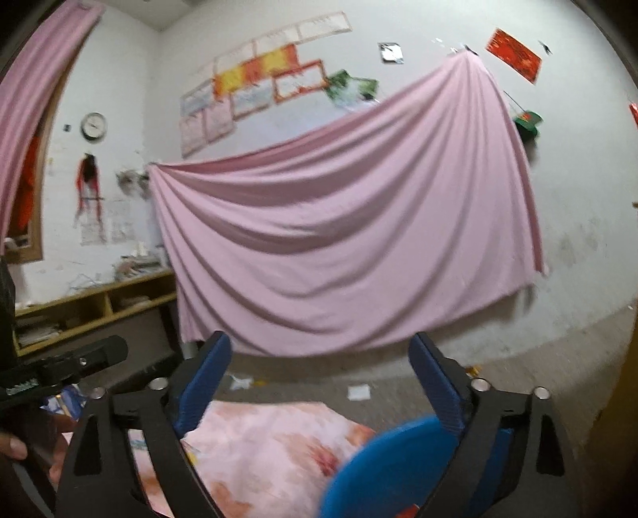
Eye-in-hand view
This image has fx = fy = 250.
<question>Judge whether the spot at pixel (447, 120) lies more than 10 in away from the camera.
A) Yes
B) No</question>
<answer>A</answer>
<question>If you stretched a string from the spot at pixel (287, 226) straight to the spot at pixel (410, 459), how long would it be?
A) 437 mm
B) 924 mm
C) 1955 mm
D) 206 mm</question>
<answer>B</answer>
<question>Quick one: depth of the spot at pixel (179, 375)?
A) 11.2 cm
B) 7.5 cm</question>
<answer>B</answer>
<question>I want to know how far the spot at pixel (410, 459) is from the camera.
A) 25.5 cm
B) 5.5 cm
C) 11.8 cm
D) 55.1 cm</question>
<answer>A</answer>
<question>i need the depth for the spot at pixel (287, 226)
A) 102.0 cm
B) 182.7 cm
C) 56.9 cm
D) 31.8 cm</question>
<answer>A</answer>
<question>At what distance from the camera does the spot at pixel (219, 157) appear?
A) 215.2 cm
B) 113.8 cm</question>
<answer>B</answer>
